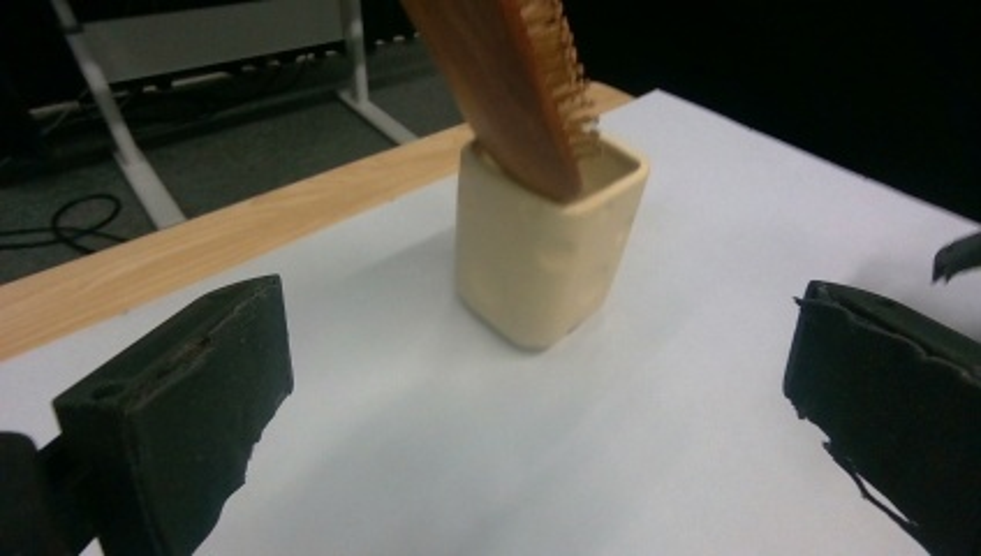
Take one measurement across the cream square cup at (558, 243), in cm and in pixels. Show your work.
Actual span ≈ 9.8 cm
Endpoints: (456, 243), (625, 243)
Span in the image = 625 - 456 = 169 px
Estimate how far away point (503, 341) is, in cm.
31.6
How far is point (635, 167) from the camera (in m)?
0.269
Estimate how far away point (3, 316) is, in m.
0.319
